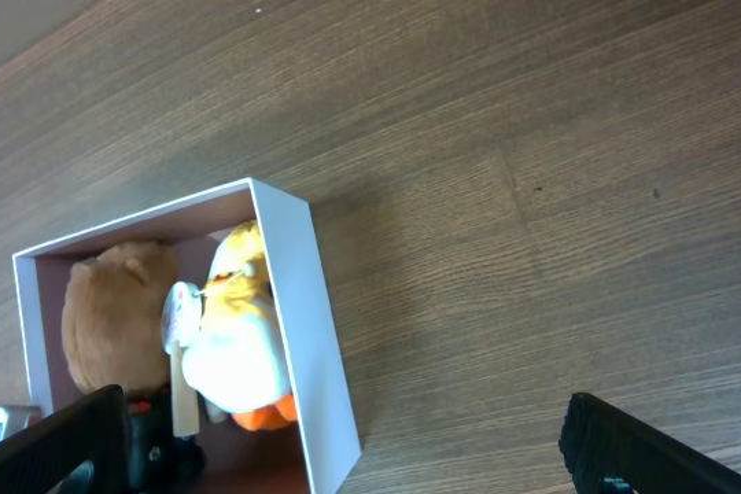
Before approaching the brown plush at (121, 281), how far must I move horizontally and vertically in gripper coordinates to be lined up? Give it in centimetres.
Left: 15.7 cm, then down: 7.5 cm

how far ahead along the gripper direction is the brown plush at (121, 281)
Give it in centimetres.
18.7 cm

